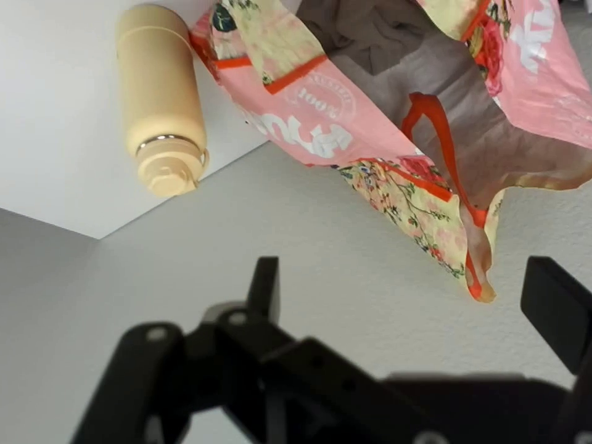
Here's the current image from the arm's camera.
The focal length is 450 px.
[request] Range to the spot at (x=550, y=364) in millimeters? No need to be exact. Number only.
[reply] 510
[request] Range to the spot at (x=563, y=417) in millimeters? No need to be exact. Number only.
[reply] 75
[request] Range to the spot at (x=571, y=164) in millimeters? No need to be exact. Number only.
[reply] 407
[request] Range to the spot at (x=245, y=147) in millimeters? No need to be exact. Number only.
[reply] 865
